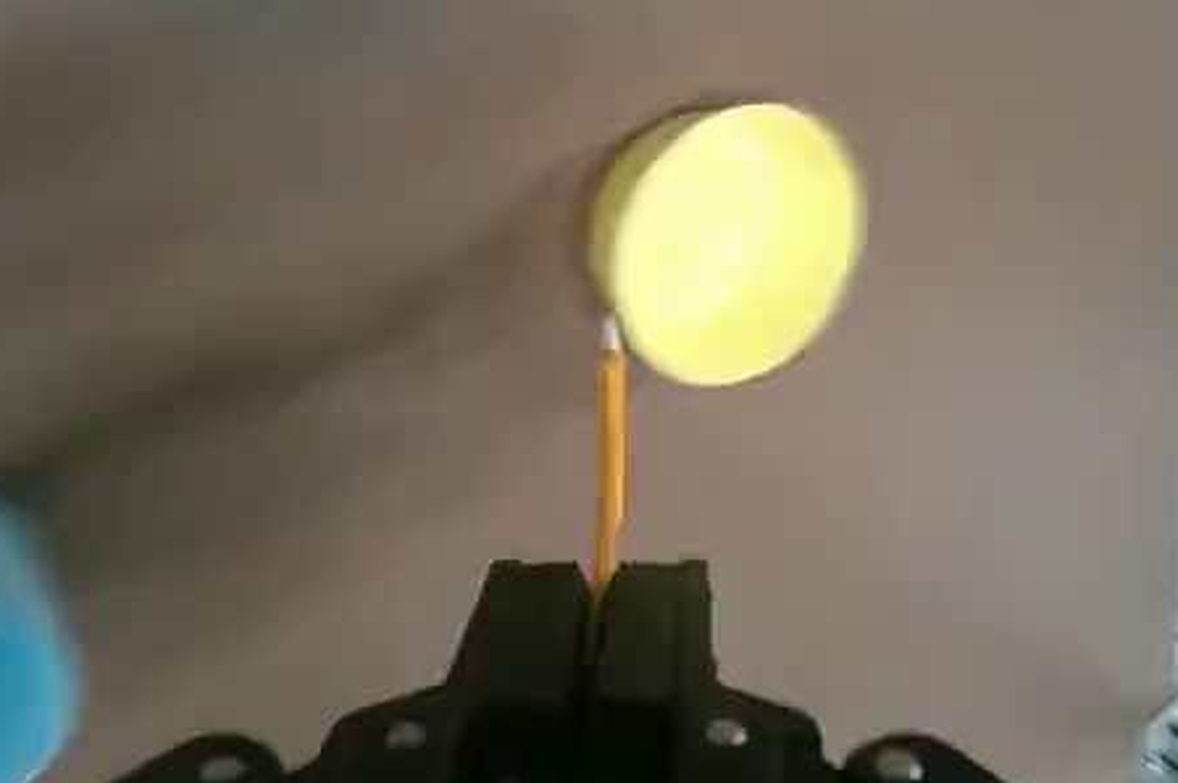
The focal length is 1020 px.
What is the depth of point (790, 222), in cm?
45.5
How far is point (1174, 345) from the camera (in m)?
0.695
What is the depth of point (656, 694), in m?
0.114
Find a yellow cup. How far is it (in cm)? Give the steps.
Location: (724, 248)
Opposite edges: (606, 299), (857, 178)
Size in the image = sqrt((857 - 606)**2 + (299 - 178)**2) = 279 px
Physical size ~ 12.0 cm
Distance = focal length * physical size / size in the image = 1020 * 12.0 / 279 = 43.9 cm
